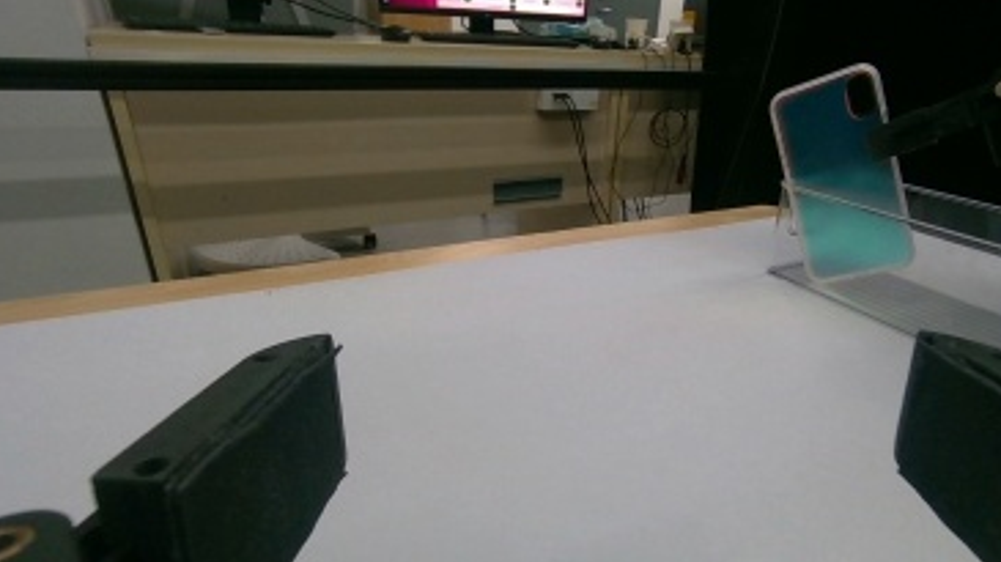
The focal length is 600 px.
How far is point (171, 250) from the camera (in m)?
1.281
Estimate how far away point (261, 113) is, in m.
1.248
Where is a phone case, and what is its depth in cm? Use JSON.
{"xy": [843, 185], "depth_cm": 42.8}
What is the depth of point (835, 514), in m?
0.234
